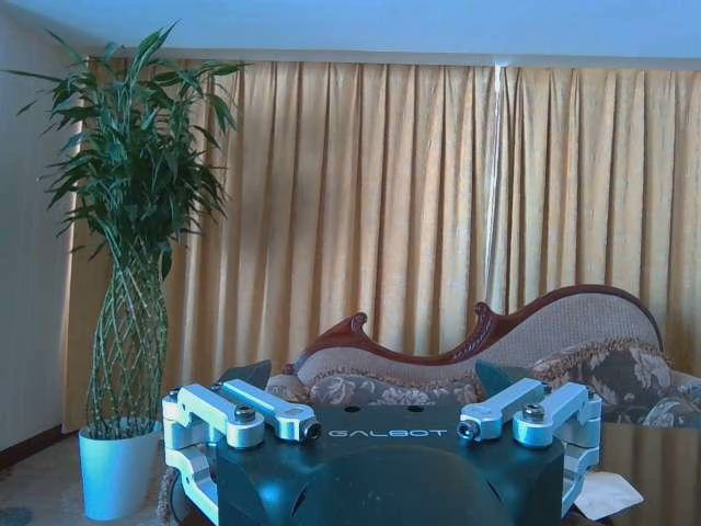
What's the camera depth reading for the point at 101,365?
It's roughly 1.87 metres from the lens.
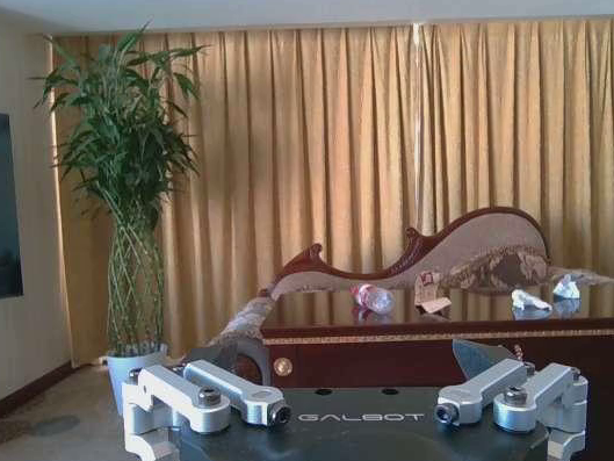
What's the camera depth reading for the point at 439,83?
It's roughly 3.19 metres from the lens.
